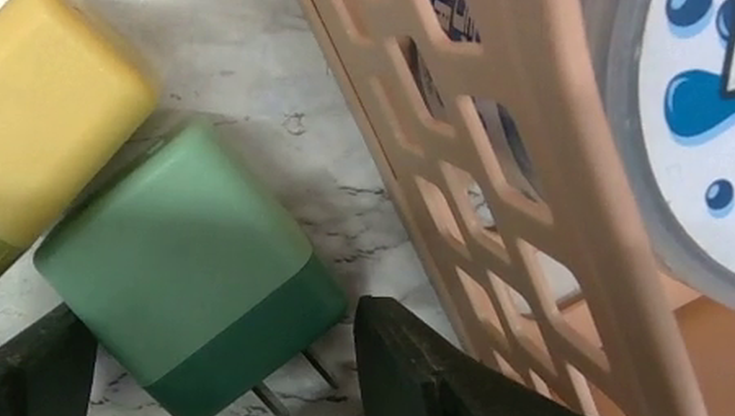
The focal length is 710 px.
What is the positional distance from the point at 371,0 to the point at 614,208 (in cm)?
5.0

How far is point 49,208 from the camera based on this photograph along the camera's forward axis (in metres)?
0.100

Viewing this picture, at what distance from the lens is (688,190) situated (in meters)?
0.080

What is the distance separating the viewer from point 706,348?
159mm

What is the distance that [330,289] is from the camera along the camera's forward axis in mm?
129

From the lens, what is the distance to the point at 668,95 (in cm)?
7.6

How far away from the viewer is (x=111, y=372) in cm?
15.0

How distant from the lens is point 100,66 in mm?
97

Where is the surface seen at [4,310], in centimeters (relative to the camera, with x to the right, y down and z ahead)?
(-7.7, 2.2, 14.1)

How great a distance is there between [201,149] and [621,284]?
0.070 metres

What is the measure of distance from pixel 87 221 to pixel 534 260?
70mm

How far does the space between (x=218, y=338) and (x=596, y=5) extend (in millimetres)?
81

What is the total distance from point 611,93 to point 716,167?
14 millimetres

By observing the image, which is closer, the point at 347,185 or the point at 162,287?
the point at 162,287

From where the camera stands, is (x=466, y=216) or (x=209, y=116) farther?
(x=209, y=116)

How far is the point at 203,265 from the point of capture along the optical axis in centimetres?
11.9

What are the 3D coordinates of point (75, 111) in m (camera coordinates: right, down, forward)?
(-0.042, -0.014, 0.097)

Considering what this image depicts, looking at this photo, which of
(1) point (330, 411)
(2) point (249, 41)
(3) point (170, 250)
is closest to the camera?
(3) point (170, 250)

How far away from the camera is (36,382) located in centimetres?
9.9

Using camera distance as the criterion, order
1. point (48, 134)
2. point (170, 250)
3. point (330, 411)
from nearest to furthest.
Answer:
point (48, 134) < point (170, 250) < point (330, 411)

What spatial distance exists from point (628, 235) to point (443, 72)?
3.1 centimetres

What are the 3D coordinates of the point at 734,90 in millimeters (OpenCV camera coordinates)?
(36, -12, 78)

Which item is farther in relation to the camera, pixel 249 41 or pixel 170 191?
pixel 249 41
